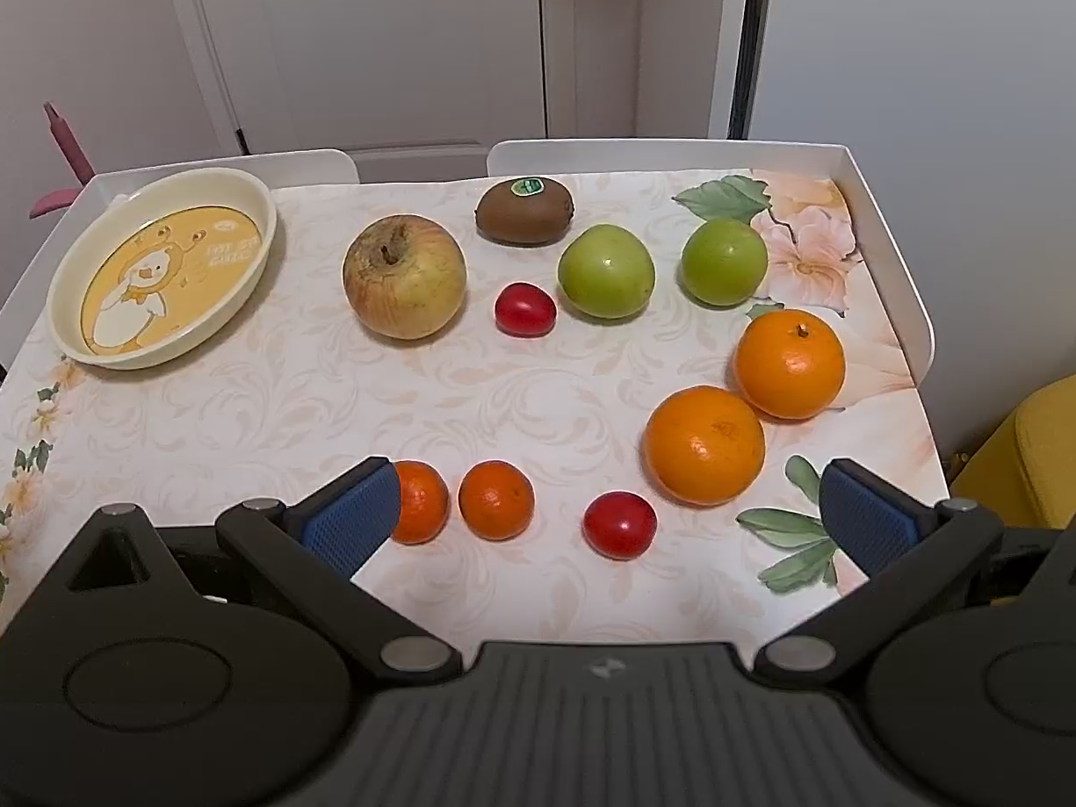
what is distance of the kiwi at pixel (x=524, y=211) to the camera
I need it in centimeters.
Around 41.9 cm.
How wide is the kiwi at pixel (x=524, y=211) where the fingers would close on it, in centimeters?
Maybe 4.6 cm.
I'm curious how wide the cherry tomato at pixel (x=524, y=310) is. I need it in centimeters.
About 3.7 cm across.
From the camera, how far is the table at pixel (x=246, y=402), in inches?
13.6 in or so.
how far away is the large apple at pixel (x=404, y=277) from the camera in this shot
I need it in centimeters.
I'd say 34.3 cm.
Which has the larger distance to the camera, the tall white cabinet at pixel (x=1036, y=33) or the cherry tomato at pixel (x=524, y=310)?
That's the tall white cabinet.
